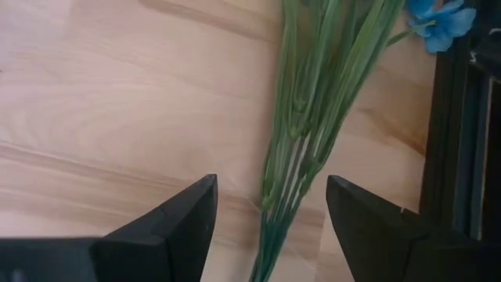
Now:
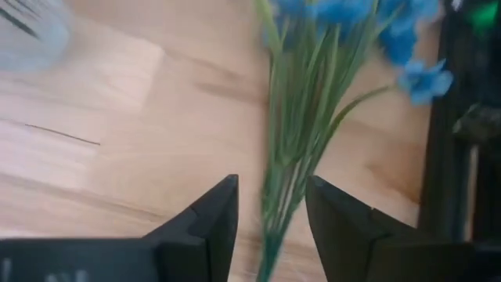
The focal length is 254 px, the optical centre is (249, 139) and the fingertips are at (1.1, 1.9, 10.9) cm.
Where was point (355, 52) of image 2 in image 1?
out of view
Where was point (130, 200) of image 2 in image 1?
[45, 148]
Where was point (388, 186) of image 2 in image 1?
[389, 133]
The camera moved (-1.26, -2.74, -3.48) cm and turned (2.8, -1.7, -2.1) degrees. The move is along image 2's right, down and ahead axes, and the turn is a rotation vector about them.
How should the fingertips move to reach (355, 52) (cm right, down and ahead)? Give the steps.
Same point in image 1: out of view, so can't triangulate
Estimated depth ≈ 16.7 cm
Right of the camera = (x − centre x) × depth ÷ focal length = (355 − 249) × 16.7 ÷ 254 = 7.0 cm
Down from the camera = (y − centre y) × depth ÷ focal length = (52 − 139) × 16.7 ÷ 254 = -5.7 cm
From the fingertips = (right, down, depth) − fingertips = (7.0, -5.7, 16.7) − (1.1, 1.9, 10.9) = (5.9, -7.6, 5.8) cm
Is that point where the fingertips would close? no
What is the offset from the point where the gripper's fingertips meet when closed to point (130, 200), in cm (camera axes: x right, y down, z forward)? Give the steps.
Same point in image 1: (45, 148)
Lens distortion: small
With the camera's turn undone = (45, 148) rotated by (-2.8, 1.7, 2.1) degrees = (56, 153)
Parallax in x = 56 − 130 = -74 px
Pixels from centre = 56 − 249 = -193 px
Depth = (focal length × move right − pixels from centre × move ahead) ÷ parallax = (254 × (-1.26) − (-193) × (-3.48)) ÷ (-74) = (-320.04 − 671.64) ÷ (-74) = -991.68 ÷ (-74) = 13.4 cm
Right of the camera = (x − centre x) × depth ÷ focal length = (130 − 249) × 13.4 ÷ 254 = -6.3 cm
Down from the camera = (y − centre y) × depth ÷ focal length = (200 − 139) × 13.4 ÷ 254 = 3.2 cm
From the fingertips = (right, down, depth) − fingertips = (-6.3, 3.2, 13.4) − (1.1, 1.9, 10.9) = (-7.4, 1.3, 2.5) cm
Is that point where the fingertips would close? no
